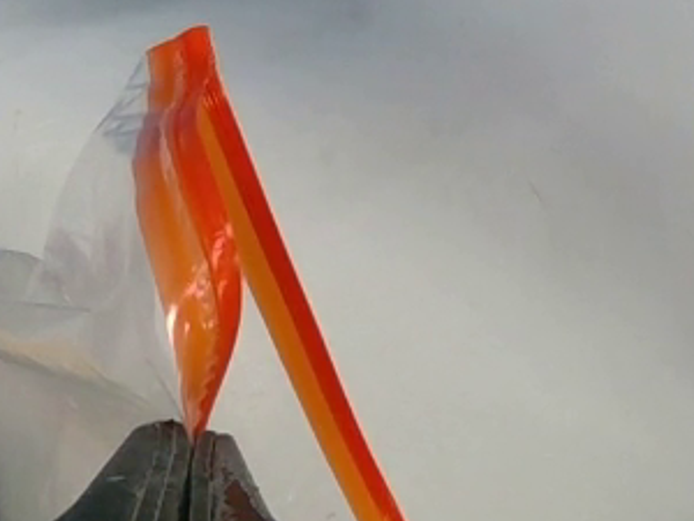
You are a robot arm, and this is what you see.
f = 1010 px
Query: Now find how far the spot at x=517, y=126 is from the spot at x=405, y=260. Give it in cm.
Result: 13.6 centimeters
Query: If I'm looking through this camera, how far away is the spot at x=405, y=260? Give it in cm.
Result: 49.3 centimeters
Query: What distance is the spot at x=362, y=35 from the camera at? Give it in cm.
Result: 55.6 centimeters
Query: I want the one farther from the camera, the spot at x=517, y=126 or the spot at x=405, y=508.
Result: the spot at x=517, y=126
Query: From the camera, how far is the spot at x=366, y=367? Give it in cm.
Result: 44.9 centimeters
Query: The spot at x=486, y=269 — depth? Give it in cm.
Result: 51.8 centimeters
Query: Please give distance of the spot at x=366, y=367 from the spot at x=329, y=151. Give it in cm.
Result: 11.5 centimeters
Query: What depth would a depth sensor at the camera report for the spot at x=329, y=151? Give it in cm.
Result: 50.2 centimeters
